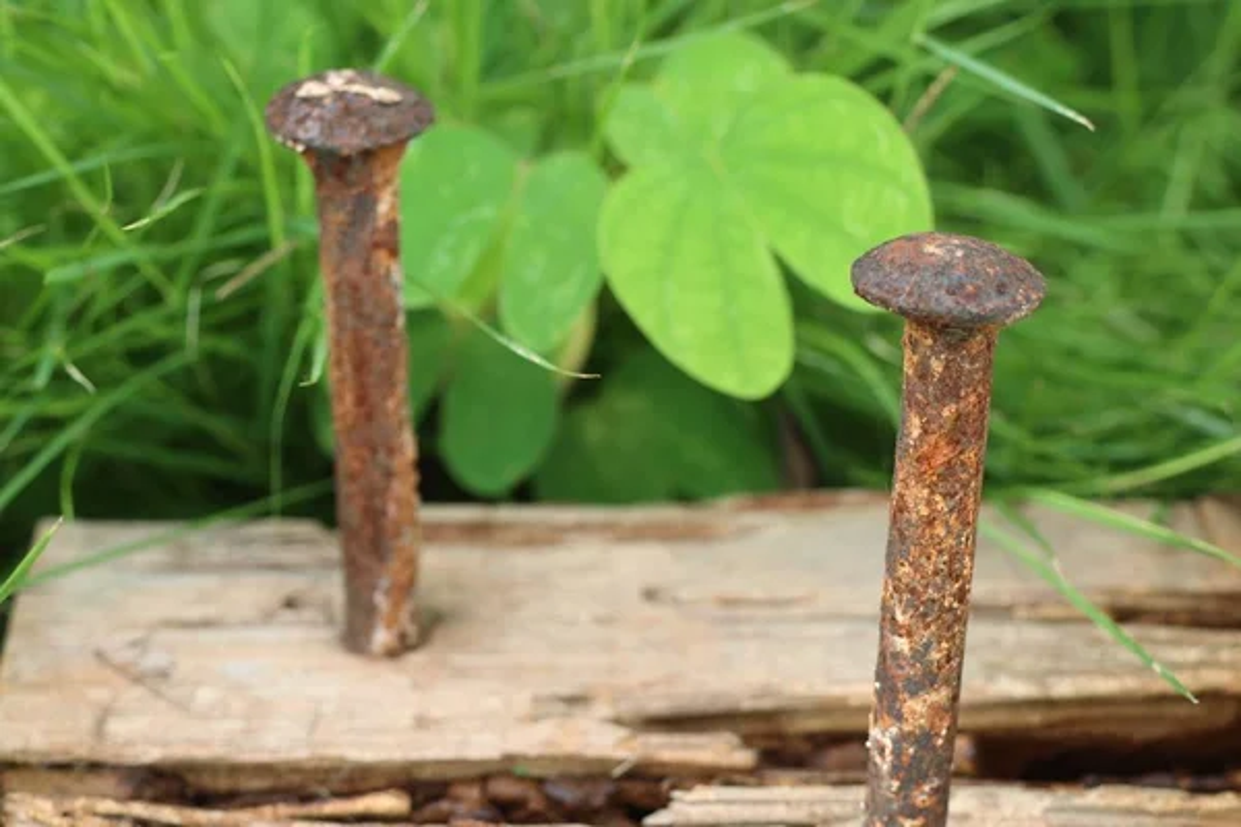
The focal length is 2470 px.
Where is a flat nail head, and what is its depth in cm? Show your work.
Location: (948, 282)
Endpoints: (853, 269), (1043, 292)
Size in pixels = √((1043 − 853)² + (292 − 269)²) = 191 px
Actual size ≈ 2.0 cm
Depth = focal length × actual size / size in pixels = 2470 × 2.0 / 191 = 25.9 cm
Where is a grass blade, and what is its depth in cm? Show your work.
Location: (183, 530)
Endpoints: (17, 588), (331, 484)
Size in pixels = √((331 − 17)² + (588 − 484)²) = 331 px
Actual size ≈ 5.0 cm
Depth = focal length × actual size / size in pixels = 2470 × 5.0 / 331 = 37.3 cm
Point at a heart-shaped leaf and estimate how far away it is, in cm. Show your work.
Location: (747, 203)
Endpoints: (669, 356), (813, 75)
Size in pixels = √((813 − 669)² + (356 − 75)²) = 316 px
Actual size ≈ 4.3 cm
Depth = focal length × actual size / size in pixels = 2470 × 4.3 / 316 = 33.6 cm
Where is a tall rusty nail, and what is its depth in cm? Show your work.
Location: (362, 335)
Endpoints: (346, 71), (387, 654)
Size in pixels = √((387 − 346)² + (654 − 71)²) = 584 px
Actual size ≈ 7.3 cm
Depth = focal length × actual size / size in pixels = 2470 × 7.3 / 584 = 30.9 cm
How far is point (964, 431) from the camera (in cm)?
26.9
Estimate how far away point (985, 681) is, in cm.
32.6
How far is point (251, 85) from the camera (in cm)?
37.5
